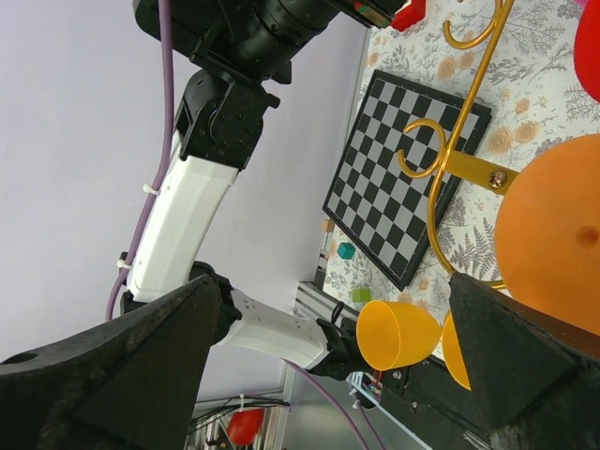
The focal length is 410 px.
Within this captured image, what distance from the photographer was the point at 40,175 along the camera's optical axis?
2.421ft

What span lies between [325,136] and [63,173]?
541 millimetres

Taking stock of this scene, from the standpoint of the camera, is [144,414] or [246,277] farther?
[246,277]

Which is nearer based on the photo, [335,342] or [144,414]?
[144,414]

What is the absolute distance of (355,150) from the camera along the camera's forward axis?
82.9 centimetres

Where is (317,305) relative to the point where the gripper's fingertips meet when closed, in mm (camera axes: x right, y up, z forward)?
(29, -162, 773)

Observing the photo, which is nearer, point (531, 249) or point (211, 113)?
point (531, 249)

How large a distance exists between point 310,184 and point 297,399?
51.3 cm

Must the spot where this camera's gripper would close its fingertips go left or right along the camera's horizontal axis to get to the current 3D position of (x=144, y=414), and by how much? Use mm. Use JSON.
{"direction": "left", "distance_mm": 47}

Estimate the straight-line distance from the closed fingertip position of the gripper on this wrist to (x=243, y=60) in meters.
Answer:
0.246

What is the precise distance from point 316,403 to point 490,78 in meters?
0.729

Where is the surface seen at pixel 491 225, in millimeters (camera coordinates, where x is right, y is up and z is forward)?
(272, -1, 551)

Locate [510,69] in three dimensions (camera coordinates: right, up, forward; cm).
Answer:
(30.1, 22.2, 55.4)

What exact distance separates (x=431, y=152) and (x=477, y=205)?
0.394 feet

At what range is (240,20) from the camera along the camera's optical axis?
312mm

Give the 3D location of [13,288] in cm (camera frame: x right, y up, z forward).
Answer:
(-50.2, -11.2, 75.4)

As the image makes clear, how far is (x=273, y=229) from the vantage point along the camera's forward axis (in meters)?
0.951

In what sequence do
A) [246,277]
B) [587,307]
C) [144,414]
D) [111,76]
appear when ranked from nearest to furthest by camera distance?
1. [144,414]
2. [587,307]
3. [111,76]
4. [246,277]

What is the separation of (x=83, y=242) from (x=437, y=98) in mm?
682

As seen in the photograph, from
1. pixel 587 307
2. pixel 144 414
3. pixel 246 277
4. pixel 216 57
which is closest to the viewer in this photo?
pixel 144 414

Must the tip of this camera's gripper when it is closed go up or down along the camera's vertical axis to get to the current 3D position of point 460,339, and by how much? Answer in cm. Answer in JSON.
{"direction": "down", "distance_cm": 1.8}

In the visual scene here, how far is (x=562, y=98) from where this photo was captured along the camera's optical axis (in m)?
0.482

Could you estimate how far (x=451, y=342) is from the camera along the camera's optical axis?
0.398 metres

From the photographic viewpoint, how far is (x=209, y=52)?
1.059ft

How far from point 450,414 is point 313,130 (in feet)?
2.148

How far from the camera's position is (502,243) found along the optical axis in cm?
17.1

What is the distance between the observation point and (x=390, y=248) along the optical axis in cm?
70.3
